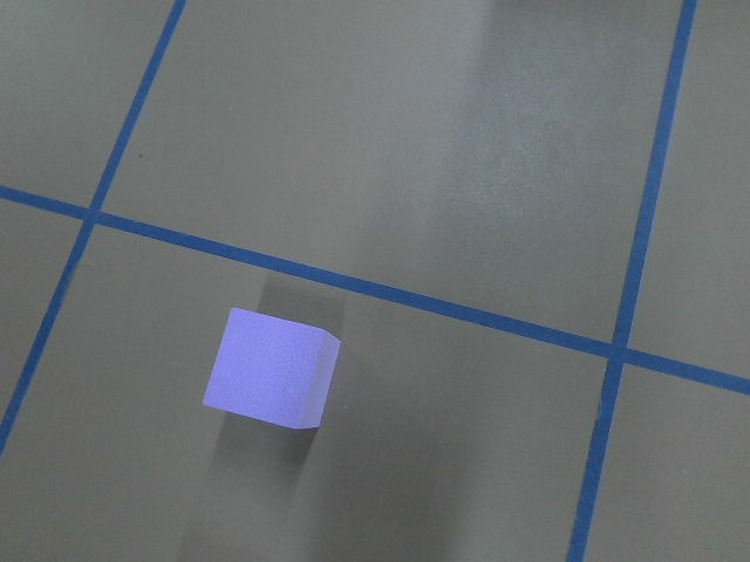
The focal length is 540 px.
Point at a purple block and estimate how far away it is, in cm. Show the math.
Position in the image: (274, 363)
Edge pixels: (259, 418), (285, 321)
Apparent size = √((285 - 259)² + (418 - 321)²) = 100 px
True size ≈ 5.9 cm
Depth = focal length · true size / apparent size = 540 · 5.9 / 100 = 31.9 cm
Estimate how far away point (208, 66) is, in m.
0.445
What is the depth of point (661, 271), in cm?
37.1
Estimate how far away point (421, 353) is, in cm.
37.6
